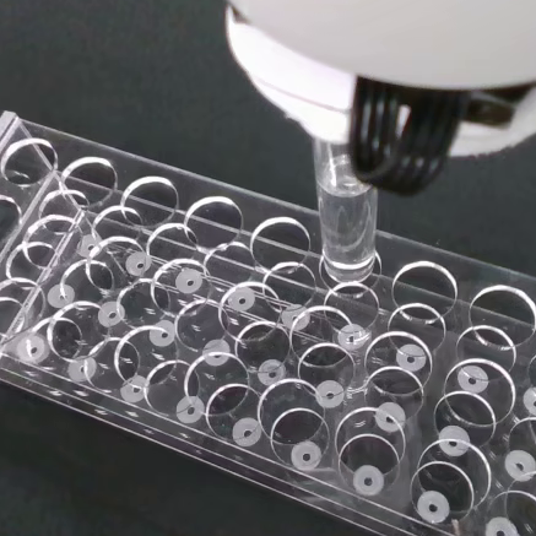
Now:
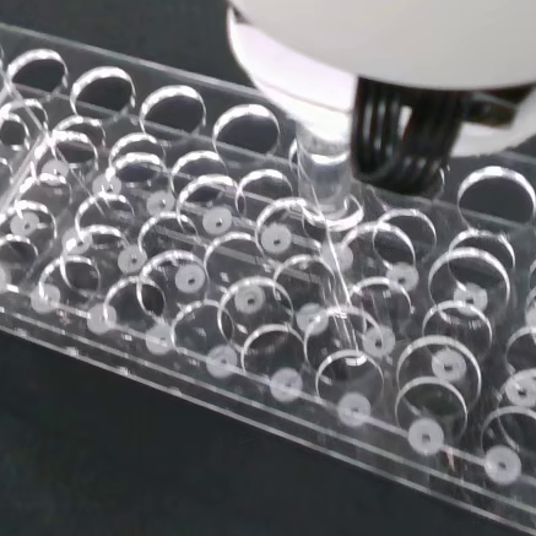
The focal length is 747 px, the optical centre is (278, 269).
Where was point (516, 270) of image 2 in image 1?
[517, 358]
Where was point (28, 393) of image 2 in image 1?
[67, 458]
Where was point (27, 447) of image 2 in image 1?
[66, 510]
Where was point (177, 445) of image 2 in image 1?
[205, 511]
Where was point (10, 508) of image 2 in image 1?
out of view
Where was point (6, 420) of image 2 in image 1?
[46, 483]
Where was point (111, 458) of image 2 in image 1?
[144, 522]
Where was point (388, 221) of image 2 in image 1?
[398, 304]
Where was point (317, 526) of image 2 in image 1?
out of view
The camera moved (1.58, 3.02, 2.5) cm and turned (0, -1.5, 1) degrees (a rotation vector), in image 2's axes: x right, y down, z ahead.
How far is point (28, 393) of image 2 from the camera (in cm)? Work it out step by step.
Same point in image 1: (67, 458)
Lens distortion: small
Without the rotation = (67, 458) rotated by (0, 1.5, -1) degrees = (91, 460)
Parallax in y = 460 - 393 = 67 px
Pixels from centre = 460 - 269 = 191 px
Depth = (focal length * move down - pixels from centre * move ahead) / parallax = (747 * 3.02 - 191 * 2.5) / 67 = (2255.94 - 477.5) / 67 = 1778.44 / 67 = 26.5 cm
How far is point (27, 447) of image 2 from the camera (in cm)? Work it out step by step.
Same point in image 1: (66, 510)
Lens distortion: small
Without the rotation = (66, 510) rotated by (0, 1.5, -1) degrees = (91, 512)
Parallax in y = 512 - 447 = 65 px
Pixels from centre = 512 - 269 = 243 px
Depth = (focal length * move down - pixels from centre * move ahead) / parallax = (747 * 3.02 - 243 * 2.5) / 65 = (2255.94 - 607.5) / 65 = 1648.44 / 65 = 25.4 cm
